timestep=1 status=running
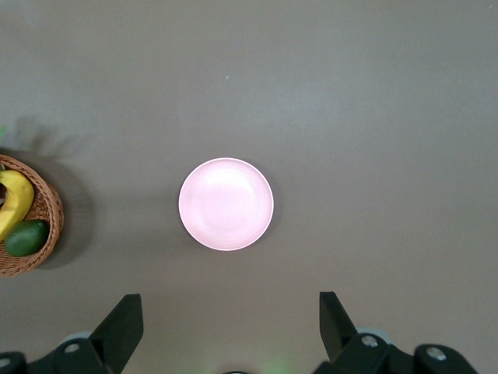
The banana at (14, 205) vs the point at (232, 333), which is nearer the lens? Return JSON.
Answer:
{"value": "banana at (14, 205)"}
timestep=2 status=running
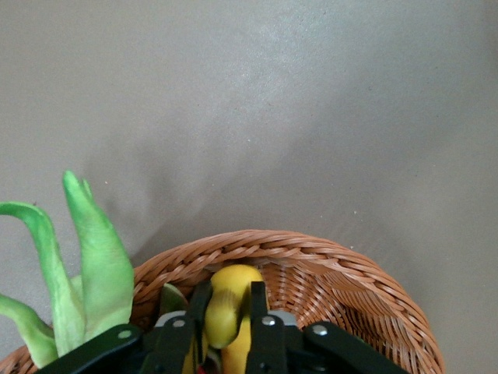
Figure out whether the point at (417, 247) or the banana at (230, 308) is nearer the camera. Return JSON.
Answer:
{"value": "banana at (230, 308)"}
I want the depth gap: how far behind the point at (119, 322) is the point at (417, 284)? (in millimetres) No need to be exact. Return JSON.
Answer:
{"value_mm": 122}
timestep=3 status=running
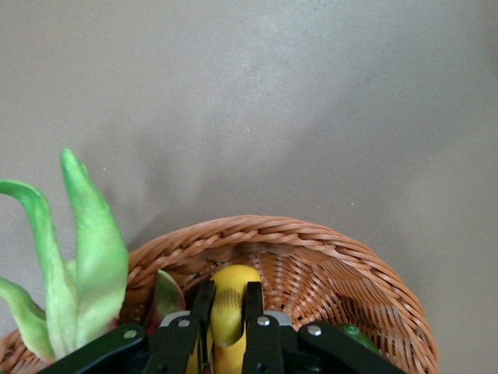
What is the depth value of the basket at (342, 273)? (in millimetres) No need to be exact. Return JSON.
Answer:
{"value_mm": 202}
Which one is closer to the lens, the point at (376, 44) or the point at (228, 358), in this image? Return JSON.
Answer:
{"value": "point at (228, 358)"}
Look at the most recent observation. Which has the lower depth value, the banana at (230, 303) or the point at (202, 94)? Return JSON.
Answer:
{"value": "banana at (230, 303)"}
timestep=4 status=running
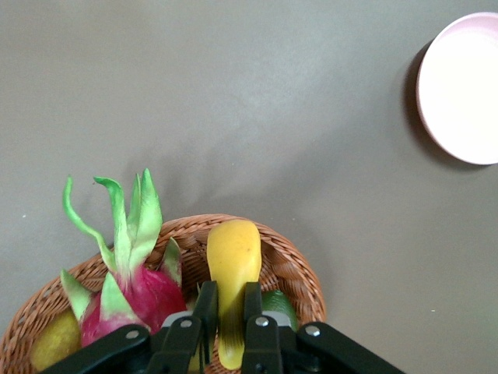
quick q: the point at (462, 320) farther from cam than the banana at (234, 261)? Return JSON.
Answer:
{"value": true}
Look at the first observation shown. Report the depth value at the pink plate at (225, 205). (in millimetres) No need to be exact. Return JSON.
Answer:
{"value_mm": 643}
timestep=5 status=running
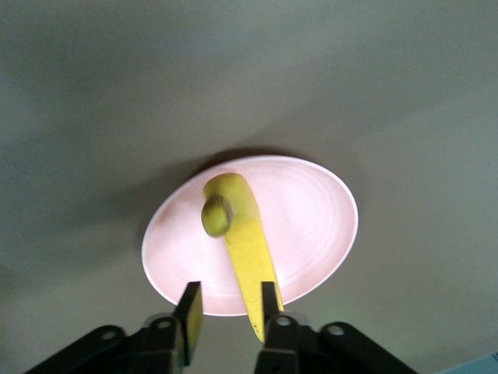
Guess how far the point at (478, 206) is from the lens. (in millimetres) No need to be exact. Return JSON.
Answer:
{"value_mm": 339}
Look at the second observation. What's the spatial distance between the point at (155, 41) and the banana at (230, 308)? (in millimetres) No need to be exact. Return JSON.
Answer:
{"value_mm": 191}
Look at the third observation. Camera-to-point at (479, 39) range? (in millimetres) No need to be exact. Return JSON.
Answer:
{"value_mm": 248}
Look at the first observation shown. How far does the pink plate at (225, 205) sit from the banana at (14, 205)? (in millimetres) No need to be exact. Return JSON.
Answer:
{"value_mm": 418}
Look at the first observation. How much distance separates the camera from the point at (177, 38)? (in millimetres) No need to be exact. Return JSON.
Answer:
{"value_mm": 600}
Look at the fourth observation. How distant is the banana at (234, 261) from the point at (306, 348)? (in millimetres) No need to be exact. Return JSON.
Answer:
{"value_mm": 65}
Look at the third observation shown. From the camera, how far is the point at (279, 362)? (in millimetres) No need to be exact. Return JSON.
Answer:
{"value_mm": 87}
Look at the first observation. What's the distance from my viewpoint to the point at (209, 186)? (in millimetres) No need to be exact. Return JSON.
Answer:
{"value_mm": 636}
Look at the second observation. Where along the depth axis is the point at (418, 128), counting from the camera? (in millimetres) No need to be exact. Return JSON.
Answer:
{"value_mm": 246}
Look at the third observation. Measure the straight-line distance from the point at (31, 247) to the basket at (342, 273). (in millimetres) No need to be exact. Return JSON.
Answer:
{"value_mm": 224}
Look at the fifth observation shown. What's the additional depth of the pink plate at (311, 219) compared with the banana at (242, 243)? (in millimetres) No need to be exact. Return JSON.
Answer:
{"value_mm": 53}
